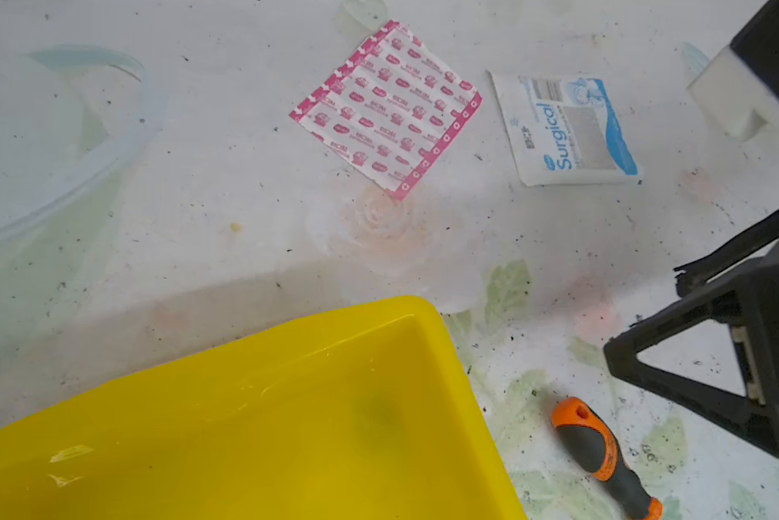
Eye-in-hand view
Q: Planning a pinch grasp: is the pink-patterned packet narrower than the 1 in finger gap?
A: no
Q: How far does the pink-patterned packet lie from the point of view of this shot (inches)? Digits only.
A: 13.9
